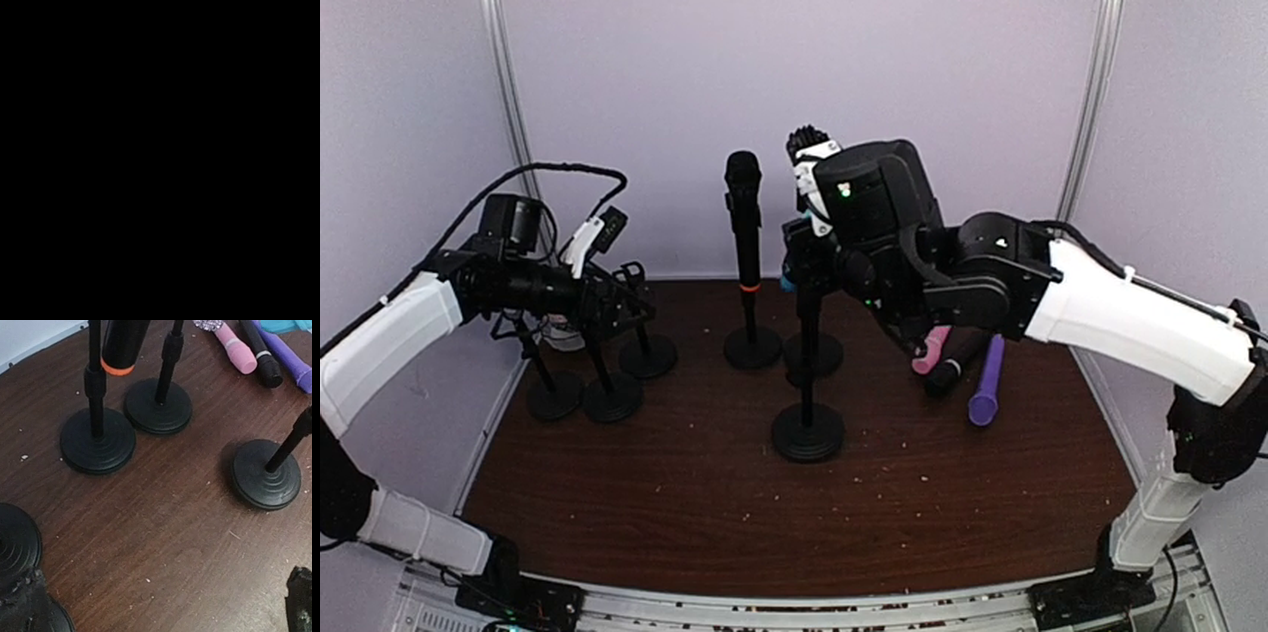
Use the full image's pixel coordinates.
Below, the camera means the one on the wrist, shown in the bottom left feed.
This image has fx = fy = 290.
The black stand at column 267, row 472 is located 34.4 cm from the end effector's fingertips.
